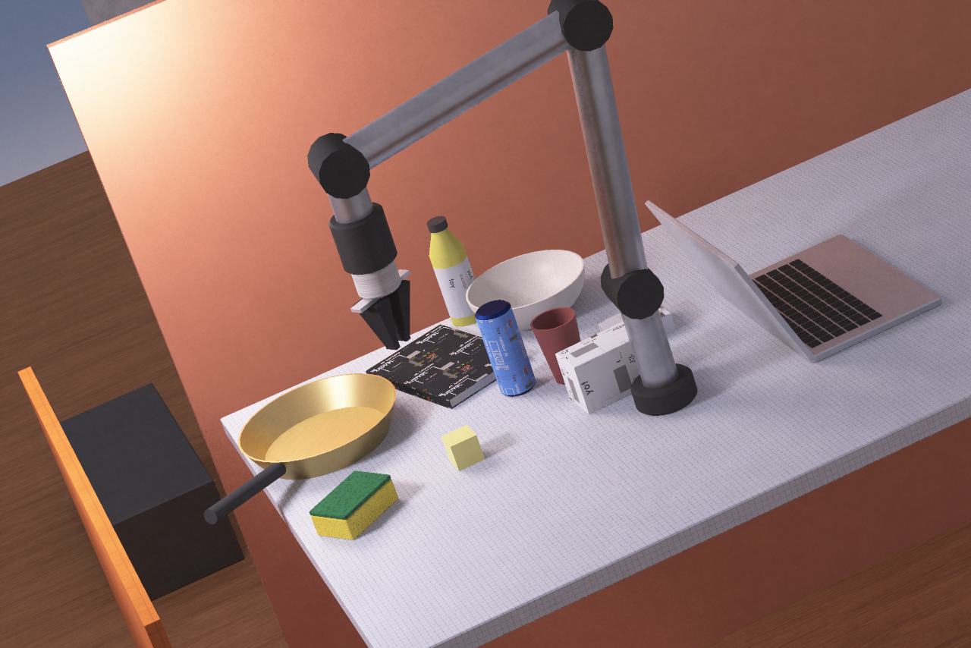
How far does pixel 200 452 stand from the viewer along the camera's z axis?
603.2cm

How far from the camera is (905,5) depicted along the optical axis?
4.423m

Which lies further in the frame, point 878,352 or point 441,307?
point 441,307

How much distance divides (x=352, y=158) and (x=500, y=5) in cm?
96.0

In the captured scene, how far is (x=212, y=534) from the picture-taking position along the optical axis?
215.20 inches

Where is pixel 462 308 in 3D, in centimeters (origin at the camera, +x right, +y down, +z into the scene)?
(-3.5, -2.4, 396.6)

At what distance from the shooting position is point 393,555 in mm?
3424

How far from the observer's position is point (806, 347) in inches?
138.82

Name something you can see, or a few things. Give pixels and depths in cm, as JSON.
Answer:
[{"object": "book", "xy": [439, 366], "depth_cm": 384.6}, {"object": "bowl", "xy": [531, 284], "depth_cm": 399.1}]

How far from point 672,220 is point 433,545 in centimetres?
58.9

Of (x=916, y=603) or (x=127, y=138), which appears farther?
(x=916, y=603)

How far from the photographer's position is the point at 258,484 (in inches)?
142.12

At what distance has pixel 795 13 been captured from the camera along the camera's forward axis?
4.359m

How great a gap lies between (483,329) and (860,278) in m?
0.540

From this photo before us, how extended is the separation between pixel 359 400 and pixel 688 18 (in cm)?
92.9

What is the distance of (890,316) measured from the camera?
3.567 metres

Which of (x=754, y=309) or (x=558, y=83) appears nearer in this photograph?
(x=754, y=309)

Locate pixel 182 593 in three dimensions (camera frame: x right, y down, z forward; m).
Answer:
(-0.635, 0.565, 5.463)
